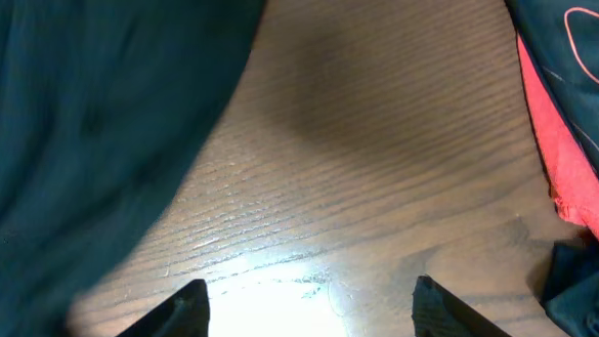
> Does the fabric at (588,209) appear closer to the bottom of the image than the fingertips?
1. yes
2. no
2
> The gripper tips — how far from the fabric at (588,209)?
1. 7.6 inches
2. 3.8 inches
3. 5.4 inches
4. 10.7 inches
1
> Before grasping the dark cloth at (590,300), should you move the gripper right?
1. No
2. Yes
2
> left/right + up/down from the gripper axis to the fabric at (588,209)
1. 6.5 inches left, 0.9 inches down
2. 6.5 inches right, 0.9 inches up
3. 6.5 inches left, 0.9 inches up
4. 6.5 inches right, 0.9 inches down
4
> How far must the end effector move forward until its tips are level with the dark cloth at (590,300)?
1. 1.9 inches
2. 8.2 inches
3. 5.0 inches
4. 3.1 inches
4
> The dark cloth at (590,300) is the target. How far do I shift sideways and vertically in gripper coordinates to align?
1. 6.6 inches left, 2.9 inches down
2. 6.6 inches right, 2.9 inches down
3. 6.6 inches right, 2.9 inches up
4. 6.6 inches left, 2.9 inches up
2
